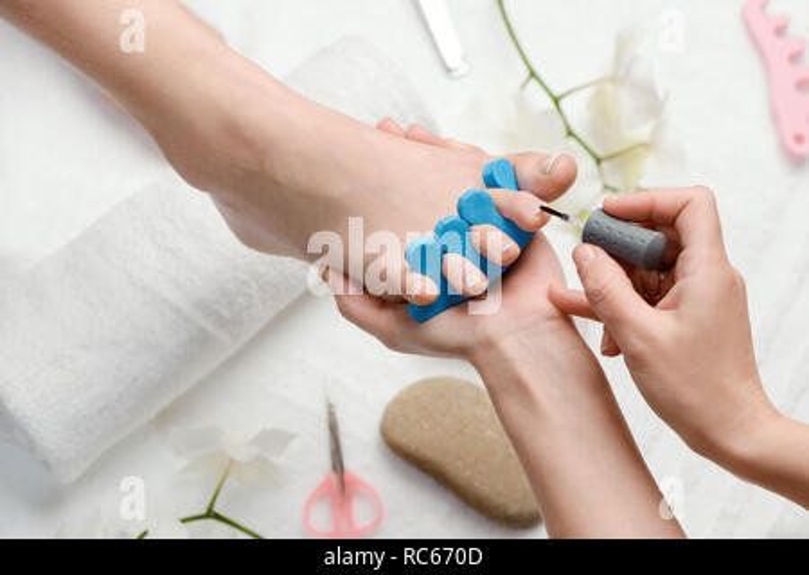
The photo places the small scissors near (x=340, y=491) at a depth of 29.8 inches.
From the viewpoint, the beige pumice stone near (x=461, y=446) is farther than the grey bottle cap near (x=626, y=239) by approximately 6.2 inches.
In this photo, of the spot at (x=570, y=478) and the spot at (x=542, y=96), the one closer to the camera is the spot at (x=570, y=478).
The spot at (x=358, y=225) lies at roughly 27.0 inches from the camera.
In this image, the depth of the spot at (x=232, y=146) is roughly 26.8 inches.
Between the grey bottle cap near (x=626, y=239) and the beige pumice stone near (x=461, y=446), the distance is 8.2 inches.
